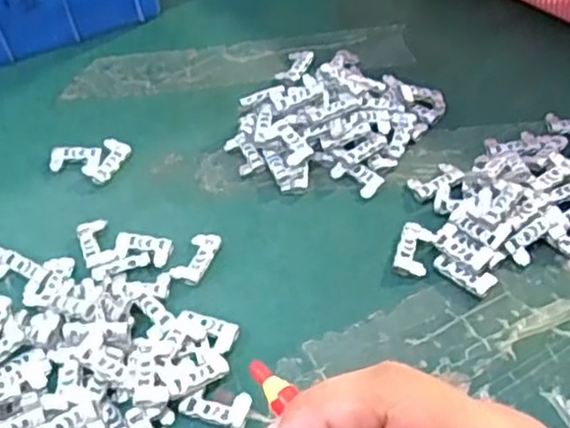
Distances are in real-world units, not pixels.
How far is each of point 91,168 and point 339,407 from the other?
10.87 inches

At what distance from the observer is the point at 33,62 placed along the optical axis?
48.7cm

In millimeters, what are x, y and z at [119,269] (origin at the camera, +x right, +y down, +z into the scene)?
(-85, 28, 361)

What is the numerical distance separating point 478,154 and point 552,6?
0.137m

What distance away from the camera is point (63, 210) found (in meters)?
0.397

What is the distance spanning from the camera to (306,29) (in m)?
0.494

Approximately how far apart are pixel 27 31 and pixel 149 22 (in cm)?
8.4

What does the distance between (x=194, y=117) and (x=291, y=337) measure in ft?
0.558

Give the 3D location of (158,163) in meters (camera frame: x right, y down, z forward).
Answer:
(-0.075, -0.030, 0.416)

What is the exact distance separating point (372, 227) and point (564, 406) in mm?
129

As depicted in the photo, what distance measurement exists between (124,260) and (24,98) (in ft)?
0.545

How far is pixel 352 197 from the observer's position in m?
0.390

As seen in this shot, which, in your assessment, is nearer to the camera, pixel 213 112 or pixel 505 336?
pixel 505 336

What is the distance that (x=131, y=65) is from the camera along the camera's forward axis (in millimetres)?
480

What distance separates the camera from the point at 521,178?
0.374 m

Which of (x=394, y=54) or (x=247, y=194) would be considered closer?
(x=247, y=194)

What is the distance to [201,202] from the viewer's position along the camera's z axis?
39.6 centimetres

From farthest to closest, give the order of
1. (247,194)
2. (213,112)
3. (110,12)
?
(110,12) > (213,112) > (247,194)

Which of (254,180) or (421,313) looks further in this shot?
(254,180)

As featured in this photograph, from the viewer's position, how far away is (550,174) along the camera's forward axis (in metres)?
0.377

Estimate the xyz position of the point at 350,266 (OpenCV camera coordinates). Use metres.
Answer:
(0.034, 0.027, 0.361)

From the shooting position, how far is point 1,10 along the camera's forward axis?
0.458m

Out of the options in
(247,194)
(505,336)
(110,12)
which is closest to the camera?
(505,336)
